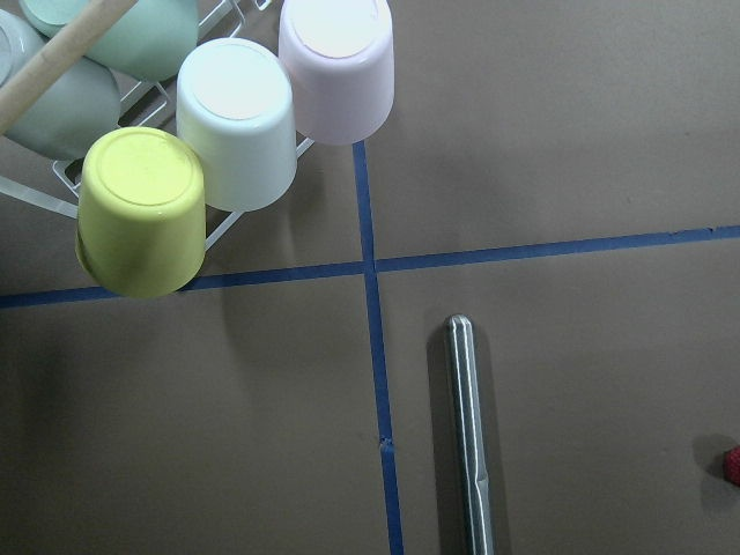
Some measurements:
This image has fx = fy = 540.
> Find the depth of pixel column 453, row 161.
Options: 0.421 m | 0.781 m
0.421 m
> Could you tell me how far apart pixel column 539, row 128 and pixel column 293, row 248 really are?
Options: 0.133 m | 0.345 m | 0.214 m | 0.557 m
0.214 m
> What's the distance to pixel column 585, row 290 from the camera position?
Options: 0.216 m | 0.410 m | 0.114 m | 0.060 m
0.410 m
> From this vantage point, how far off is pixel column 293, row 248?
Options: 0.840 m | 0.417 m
0.417 m
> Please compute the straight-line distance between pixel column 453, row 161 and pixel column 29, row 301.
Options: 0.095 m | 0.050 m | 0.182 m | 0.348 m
0.348 m
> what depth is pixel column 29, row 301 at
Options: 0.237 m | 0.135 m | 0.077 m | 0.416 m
0.416 m
